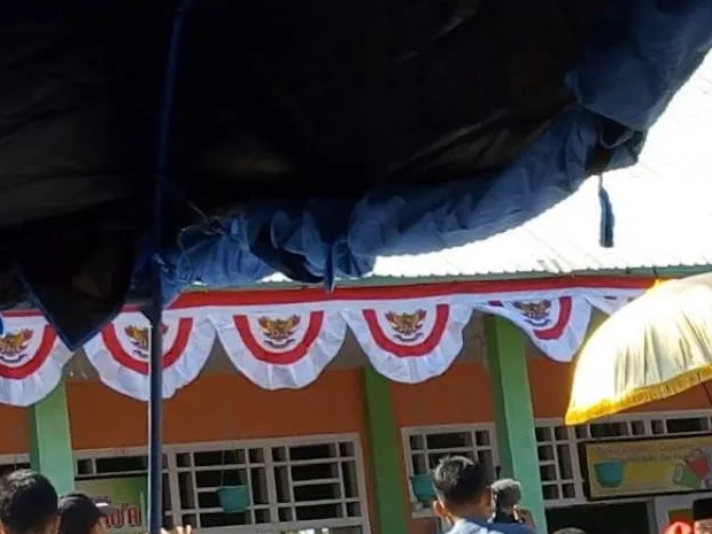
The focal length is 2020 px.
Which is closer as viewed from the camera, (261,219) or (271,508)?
(261,219)

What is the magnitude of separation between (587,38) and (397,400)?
35.7 feet

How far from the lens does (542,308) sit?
1257 cm

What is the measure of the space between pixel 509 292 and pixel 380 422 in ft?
9.21

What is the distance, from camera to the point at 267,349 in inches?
478

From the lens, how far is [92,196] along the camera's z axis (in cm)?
560

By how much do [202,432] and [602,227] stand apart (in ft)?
33.4

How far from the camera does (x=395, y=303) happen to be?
12.3 metres

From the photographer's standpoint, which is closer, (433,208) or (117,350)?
(433,208)

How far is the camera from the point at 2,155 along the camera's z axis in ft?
17.2

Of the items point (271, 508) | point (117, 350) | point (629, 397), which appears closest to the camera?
point (629, 397)

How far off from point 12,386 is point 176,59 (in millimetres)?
6973

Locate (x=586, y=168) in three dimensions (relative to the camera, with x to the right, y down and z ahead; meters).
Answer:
(0.53, -0.23, 4.67)

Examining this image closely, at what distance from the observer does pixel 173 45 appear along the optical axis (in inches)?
197

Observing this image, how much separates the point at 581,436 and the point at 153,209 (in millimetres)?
10422

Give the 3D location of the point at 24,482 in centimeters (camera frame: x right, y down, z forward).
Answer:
(-82, 54, 504)

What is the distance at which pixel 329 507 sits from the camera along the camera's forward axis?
1508 centimetres

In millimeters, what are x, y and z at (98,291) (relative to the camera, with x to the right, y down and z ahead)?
(-721, 68, 5691)

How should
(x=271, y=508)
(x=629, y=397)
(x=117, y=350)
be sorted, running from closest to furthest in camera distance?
(x=629, y=397) → (x=117, y=350) → (x=271, y=508)

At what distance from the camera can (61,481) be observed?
12.3m

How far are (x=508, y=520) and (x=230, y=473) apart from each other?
25.3ft

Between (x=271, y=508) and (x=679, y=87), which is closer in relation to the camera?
(x=679, y=87)

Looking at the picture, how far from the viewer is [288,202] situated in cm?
534
